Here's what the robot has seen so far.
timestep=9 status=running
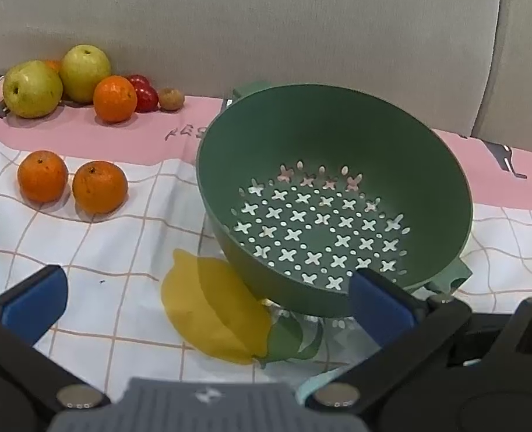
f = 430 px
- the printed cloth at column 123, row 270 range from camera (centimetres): 31.1
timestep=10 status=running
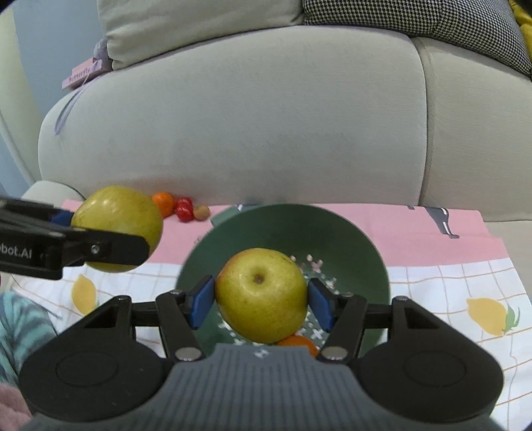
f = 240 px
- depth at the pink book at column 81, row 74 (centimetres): 44.1
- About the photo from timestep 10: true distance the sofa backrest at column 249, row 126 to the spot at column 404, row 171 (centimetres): 24.6
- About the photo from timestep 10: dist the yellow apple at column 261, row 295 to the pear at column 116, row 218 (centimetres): 10.0
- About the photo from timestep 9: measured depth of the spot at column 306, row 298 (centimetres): 26.1
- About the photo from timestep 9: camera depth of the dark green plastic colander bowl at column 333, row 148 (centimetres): 38.5
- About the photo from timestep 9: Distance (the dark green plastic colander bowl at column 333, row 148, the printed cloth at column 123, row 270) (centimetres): 20.4
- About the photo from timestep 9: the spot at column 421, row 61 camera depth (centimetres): 45.4
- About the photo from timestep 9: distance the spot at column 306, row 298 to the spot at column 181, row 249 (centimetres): 11.5
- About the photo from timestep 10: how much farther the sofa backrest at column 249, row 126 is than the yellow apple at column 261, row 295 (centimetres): 23.9
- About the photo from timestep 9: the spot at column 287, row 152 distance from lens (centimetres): 38.4
